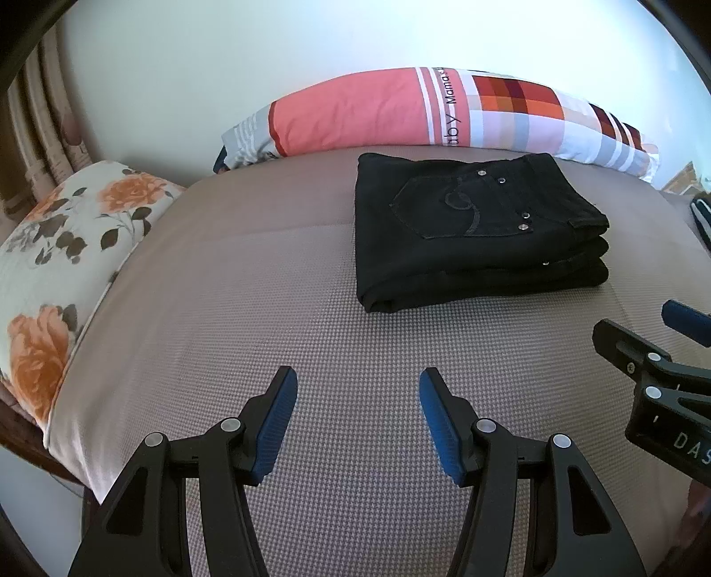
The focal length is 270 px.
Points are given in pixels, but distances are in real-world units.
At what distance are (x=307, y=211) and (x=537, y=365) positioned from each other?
1.003 feet

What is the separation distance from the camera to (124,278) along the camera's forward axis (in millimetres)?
336

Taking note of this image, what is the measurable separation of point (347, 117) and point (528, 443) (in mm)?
514

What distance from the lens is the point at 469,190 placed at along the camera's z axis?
26.3cm

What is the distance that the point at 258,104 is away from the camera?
46.4cm

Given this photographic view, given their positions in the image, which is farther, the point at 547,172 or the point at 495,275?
the point at 547,172

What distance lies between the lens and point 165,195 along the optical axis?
474mm

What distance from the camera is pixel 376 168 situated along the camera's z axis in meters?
0.29

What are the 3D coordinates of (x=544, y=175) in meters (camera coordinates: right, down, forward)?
(0.218, -0.144, 0.236)

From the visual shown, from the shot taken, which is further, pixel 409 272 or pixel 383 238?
pixel 383 238

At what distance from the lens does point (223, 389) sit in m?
0.19

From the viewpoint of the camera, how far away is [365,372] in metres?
0.19

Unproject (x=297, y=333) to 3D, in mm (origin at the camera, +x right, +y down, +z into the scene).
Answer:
(-47, 27, 219)

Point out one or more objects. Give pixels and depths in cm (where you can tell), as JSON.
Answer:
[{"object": "floral pillow", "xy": [61, 248]}, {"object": "beige mattress", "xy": [266, 284], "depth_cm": 26.2}]

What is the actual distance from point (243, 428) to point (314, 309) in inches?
6.42

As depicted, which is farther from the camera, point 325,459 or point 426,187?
point 426,187

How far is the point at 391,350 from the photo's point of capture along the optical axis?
19.6 cm

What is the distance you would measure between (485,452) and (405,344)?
0.13 metres
